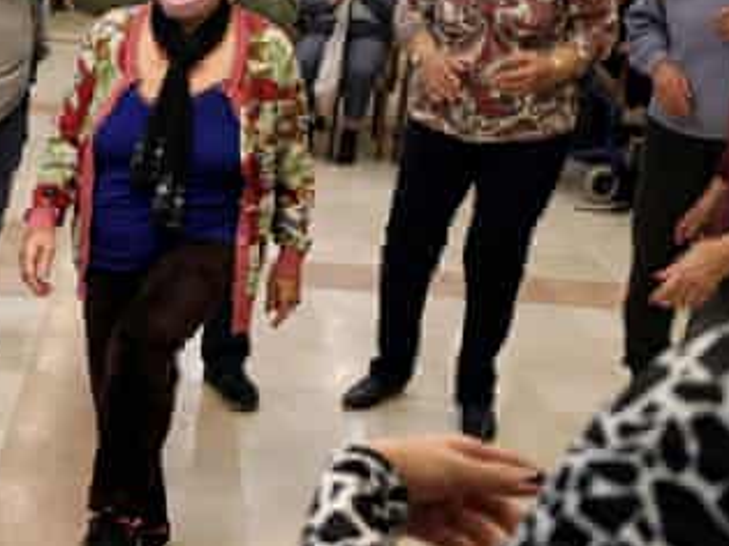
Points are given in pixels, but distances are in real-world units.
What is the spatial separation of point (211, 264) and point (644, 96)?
428cm

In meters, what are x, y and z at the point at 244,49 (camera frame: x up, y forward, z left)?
(0.48, 2.54, 0.26)

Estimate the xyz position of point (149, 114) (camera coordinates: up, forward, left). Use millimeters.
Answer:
(332, 2448, 448)

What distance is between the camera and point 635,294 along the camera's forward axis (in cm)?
369

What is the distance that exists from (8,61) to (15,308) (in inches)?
48.6

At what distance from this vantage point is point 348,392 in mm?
3675

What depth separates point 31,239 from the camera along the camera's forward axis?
99.0 inches

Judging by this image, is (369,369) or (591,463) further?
(369,369)

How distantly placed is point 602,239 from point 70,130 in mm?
3705

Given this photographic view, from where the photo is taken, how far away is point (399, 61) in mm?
7596

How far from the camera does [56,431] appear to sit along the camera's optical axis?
127 inches

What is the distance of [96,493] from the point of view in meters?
2.57

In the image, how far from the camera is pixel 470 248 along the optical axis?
11.2 feet

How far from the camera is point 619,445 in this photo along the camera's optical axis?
0.76 metres

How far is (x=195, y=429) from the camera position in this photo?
3367 millimetres

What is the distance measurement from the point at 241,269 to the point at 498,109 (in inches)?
36.7

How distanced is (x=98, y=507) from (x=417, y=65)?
1467 millimetres

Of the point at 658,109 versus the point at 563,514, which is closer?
the point at 563,514

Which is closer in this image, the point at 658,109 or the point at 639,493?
the point at 639,493

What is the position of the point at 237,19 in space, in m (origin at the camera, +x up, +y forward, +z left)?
(0.55, 2.58, 0.28)

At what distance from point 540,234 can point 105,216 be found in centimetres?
363
